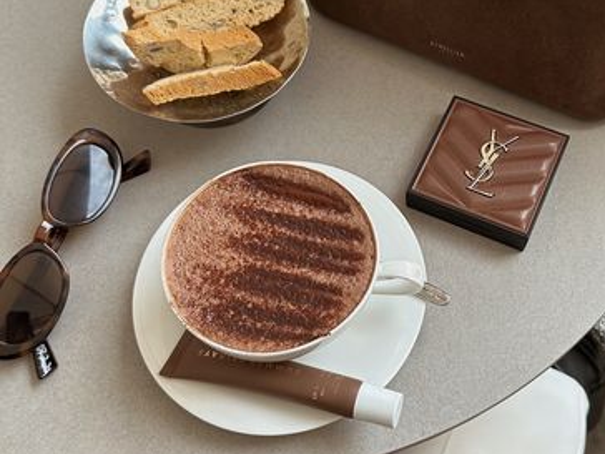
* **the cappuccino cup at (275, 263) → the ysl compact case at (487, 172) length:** 13.2 cm
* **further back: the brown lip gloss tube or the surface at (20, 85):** The surface at (20, 85)
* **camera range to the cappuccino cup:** 58.5 cm
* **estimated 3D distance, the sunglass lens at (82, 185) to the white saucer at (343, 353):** 17.5 cm
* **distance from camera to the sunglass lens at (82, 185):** 64.0 cm
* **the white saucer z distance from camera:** 59.3 cm
